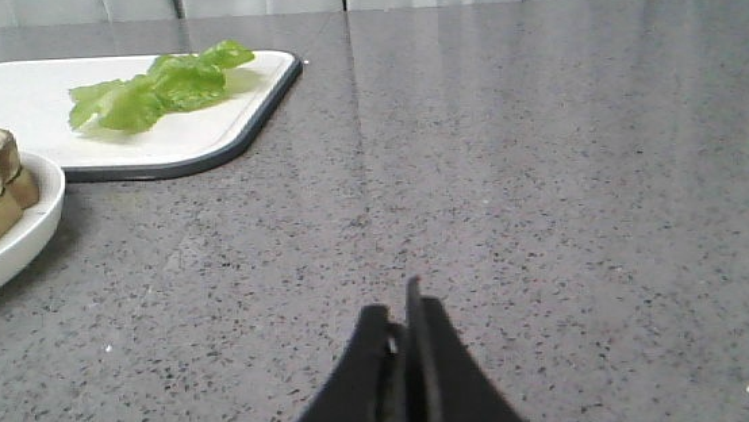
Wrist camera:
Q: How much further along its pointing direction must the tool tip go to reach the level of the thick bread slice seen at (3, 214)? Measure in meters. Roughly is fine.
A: 0.20 meters.
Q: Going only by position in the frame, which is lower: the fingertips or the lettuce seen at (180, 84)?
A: The fingertips.
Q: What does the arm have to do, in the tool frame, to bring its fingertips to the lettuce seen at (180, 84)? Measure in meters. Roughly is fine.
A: 0.16 meters to the left, 0.04 meters down, 0.37 meters forward.
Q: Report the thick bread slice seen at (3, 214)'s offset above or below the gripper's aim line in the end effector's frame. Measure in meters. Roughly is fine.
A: 0.07 meters down.
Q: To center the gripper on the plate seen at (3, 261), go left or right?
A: Left.
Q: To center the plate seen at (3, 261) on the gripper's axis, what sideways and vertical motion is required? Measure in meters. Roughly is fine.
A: 0.17 meters to the left, 0.06 meters down.
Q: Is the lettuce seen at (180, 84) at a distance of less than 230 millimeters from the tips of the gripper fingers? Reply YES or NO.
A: NO.
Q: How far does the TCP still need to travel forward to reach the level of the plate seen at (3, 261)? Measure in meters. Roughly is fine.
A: 0.15 meters.
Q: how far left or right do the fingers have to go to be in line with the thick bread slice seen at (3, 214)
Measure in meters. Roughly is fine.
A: 0.20 meters to the left.
